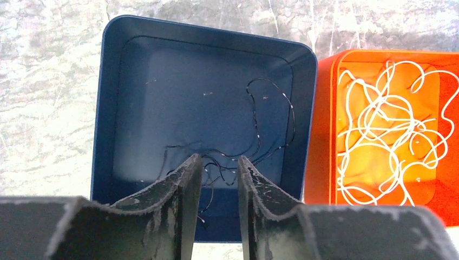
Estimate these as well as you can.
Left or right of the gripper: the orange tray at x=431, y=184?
right

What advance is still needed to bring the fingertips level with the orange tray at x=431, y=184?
approximately 59 millimetres

